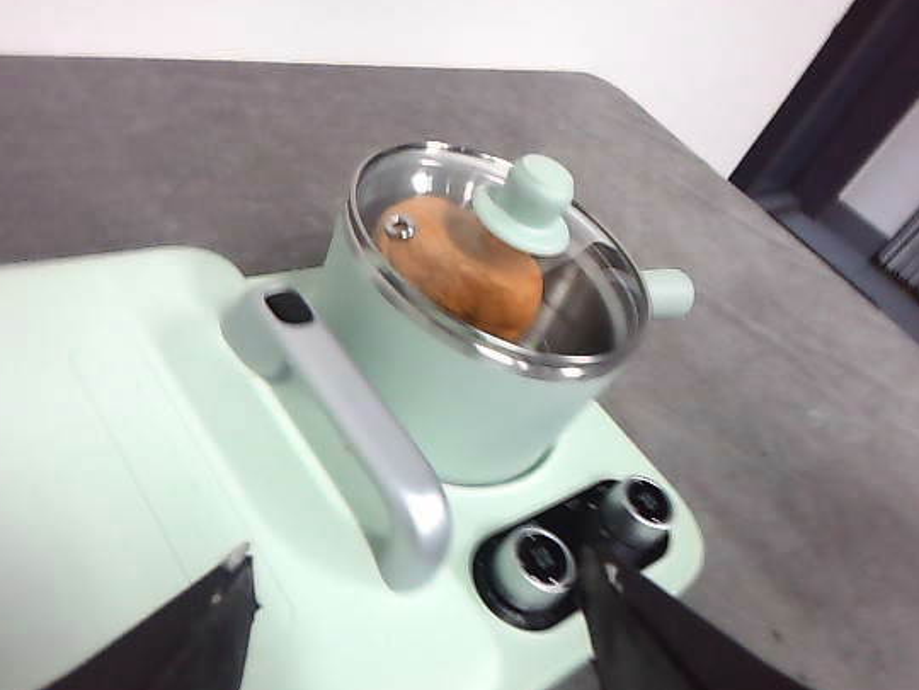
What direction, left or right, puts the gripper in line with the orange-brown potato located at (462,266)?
The orange-brown potato located at (462,266)? right.
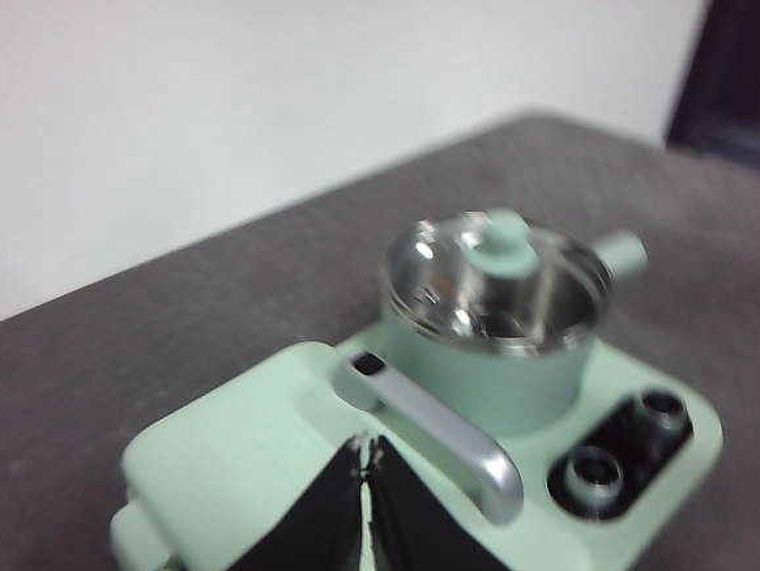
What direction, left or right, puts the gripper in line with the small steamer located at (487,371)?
The small steamer located at (487,371)? right.
